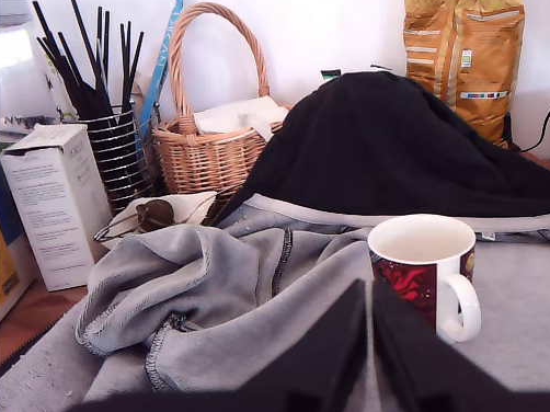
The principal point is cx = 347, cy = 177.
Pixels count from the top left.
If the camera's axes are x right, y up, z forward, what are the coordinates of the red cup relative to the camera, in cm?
[5.4, -7.0, 36.1]
